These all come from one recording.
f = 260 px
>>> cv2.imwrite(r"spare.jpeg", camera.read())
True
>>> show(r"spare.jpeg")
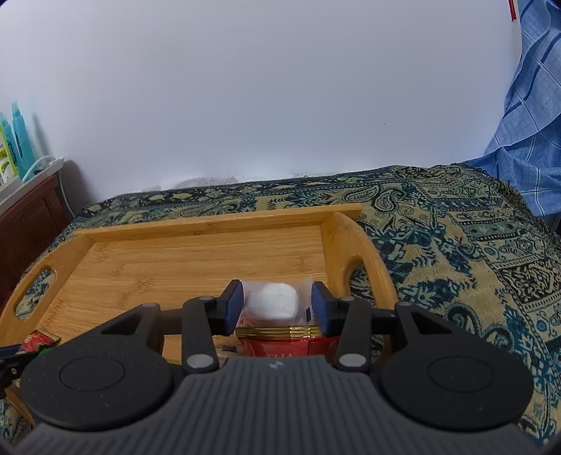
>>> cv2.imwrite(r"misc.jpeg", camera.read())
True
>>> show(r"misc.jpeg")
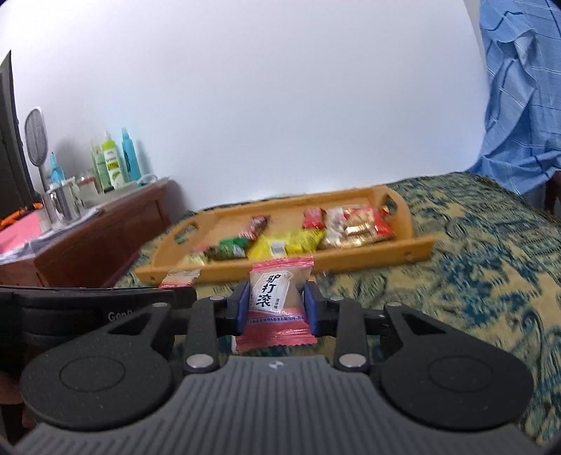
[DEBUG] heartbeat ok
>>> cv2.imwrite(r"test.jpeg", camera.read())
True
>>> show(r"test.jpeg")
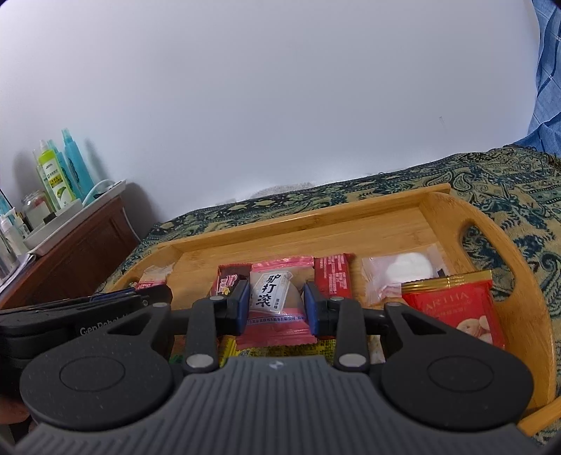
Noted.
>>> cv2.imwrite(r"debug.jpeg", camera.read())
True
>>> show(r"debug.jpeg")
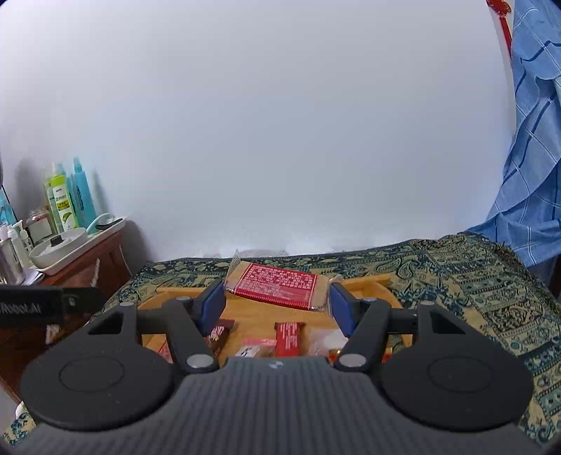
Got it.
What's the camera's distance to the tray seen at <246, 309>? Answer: 364 mm
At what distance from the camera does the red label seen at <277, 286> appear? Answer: 146 mm
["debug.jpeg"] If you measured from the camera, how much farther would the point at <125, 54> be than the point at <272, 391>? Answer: 428 mm
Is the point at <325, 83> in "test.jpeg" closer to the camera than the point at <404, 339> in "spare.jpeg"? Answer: No
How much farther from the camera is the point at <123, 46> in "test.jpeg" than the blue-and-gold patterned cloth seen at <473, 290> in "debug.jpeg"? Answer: 91 mm
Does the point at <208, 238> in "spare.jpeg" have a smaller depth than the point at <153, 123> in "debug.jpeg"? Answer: Yes
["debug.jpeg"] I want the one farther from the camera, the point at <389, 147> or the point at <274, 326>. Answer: The point at <389, 147>
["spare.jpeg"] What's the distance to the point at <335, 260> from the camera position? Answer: 205 mm
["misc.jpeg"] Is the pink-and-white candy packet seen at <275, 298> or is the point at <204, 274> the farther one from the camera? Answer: The point at <204, 274>
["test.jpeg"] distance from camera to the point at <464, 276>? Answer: 128 mm
